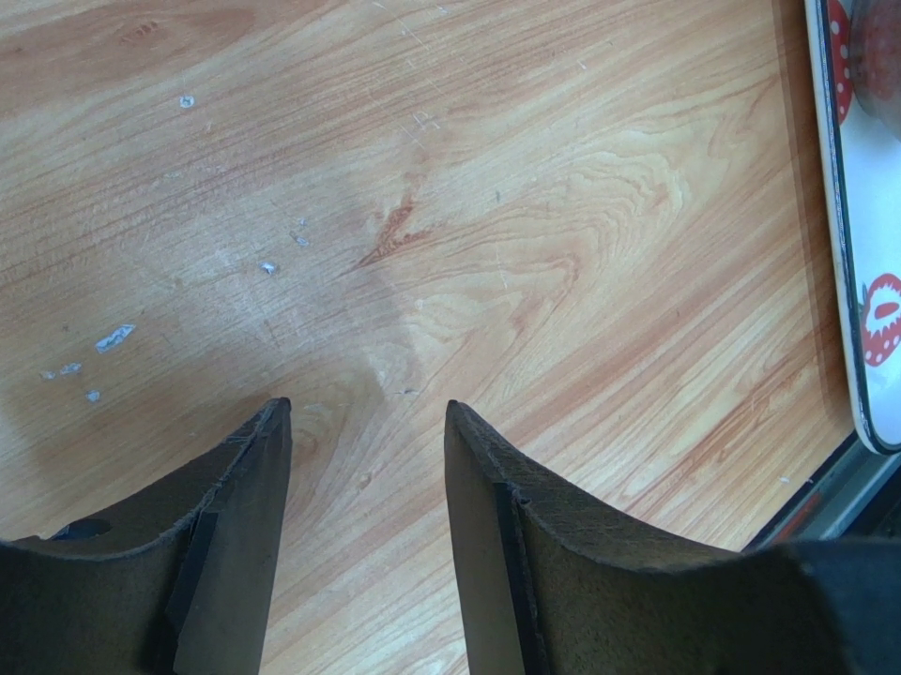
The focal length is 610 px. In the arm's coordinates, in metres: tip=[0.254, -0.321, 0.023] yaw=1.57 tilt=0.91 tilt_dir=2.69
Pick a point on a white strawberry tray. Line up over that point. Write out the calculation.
White strawberry tray: at (892, 190)
Spot straight below the gripper: (339, 410)
Error right in the image ≈ 0.291 m
Error up in the image ≈ 0.083 m
Image right, in the arm's axes = (cos(yaw), sin(yaw)) = (cos(1.57), sin(1.57)) = (0.001, 1.000)
Image up, in the arm's axes = (-sin(yaw), cos(yaw)) = (-1.000, 0.001)
Move = error right * image right + error up * image up = 0.291 * (0.001, 1.000) + 0.083 * (-1.000, 0.001) = (-0.083, 0.291) m
Goal = tip + move = (0.254, -0.321) + (-0.083, 0.291) = (0.171, -0.030) m
Length of the move = sqrt((-0.083)^2 + 0.291^2) = 0.303 m
Lined up to begin with (within 0.02 m)? 0.303 >= 0.02, so no
